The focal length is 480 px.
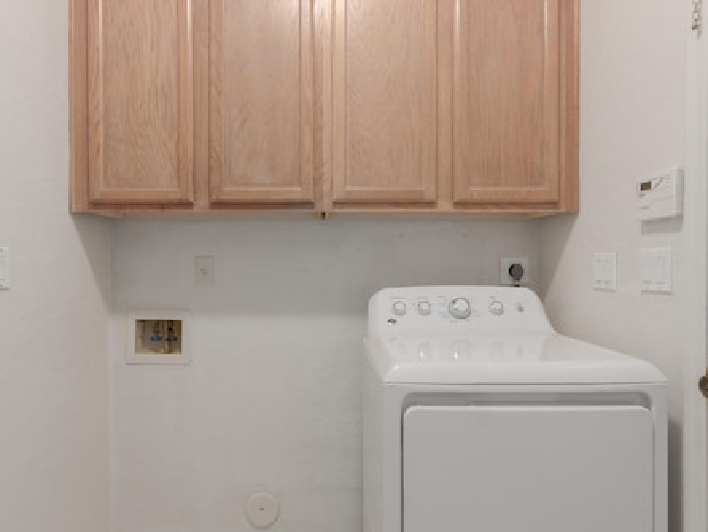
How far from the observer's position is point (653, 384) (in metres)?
1.09

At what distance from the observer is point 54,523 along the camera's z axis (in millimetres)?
1433

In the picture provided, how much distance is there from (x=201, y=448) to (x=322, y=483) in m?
0.50

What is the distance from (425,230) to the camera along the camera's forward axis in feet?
6.30

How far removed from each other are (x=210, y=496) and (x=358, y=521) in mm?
591

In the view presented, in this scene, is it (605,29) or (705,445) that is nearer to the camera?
(705,445)

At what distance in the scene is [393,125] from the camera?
1581 millimetres

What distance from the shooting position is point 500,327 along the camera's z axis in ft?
5.48

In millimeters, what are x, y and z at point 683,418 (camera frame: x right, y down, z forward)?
(766, 355, 1174)

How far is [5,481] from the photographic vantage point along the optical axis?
3.95ft

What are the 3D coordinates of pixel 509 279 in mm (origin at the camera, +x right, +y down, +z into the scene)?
(611, 53, 1934)

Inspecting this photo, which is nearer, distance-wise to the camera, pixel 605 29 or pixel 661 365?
pixel 661 365

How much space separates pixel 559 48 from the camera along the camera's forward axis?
161cm

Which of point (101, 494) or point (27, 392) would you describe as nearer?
point (27, 392)

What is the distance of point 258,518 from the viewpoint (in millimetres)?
1848

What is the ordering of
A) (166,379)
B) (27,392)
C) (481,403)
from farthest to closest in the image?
(166,379)
(27,392)
(481,403)

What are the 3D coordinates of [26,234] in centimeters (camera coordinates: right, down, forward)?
(-93, -9, 129)

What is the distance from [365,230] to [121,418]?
122cm

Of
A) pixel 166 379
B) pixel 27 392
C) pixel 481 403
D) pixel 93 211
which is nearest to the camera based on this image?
pixel 481 403

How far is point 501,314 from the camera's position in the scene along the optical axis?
1.69 meters

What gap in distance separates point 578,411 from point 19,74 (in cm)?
165

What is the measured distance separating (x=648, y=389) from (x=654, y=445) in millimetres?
119

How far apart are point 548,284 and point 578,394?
33.5 inches
